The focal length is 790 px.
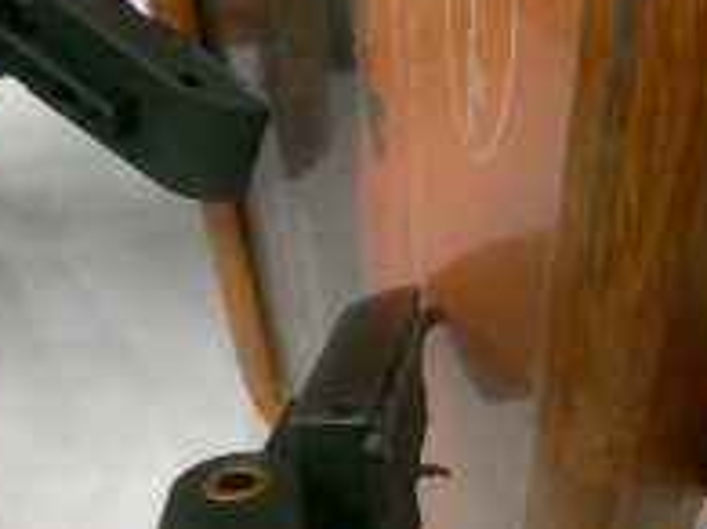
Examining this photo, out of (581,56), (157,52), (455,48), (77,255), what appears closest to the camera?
(581,56)

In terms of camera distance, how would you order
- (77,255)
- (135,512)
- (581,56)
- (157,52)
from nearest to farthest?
(581,56) → (157,52) → (135,512) → (77,255)

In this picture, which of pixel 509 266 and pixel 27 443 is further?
pixel 27 443

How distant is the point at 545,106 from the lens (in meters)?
0.067

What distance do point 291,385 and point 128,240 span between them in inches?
4.34

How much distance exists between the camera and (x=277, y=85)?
0.130 metres

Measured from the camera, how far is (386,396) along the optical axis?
0.079 m

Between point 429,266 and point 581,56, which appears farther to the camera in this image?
point 429,266

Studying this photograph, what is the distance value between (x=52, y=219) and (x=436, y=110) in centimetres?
23.7

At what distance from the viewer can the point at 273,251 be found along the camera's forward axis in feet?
0.573

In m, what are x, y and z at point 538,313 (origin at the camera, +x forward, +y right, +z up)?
(0.076, 0.018, -0.005)

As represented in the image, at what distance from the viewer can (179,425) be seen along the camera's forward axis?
0.729 ft

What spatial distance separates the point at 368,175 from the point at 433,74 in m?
0.023

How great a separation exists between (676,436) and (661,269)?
0.075 ft

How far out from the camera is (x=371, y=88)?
0.095m

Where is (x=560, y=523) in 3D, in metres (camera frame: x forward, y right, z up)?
(0.077, 0.021, -0.026)

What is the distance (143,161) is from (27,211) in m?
0.178

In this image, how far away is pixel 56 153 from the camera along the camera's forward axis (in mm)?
321

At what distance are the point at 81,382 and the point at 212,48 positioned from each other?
121mm

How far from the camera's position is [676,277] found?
58 mm

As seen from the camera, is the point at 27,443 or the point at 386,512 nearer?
the point at 386,512

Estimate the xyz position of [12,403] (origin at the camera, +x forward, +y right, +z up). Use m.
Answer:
(0.236, -0.094, -0.040)

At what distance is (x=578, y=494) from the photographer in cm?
7.3
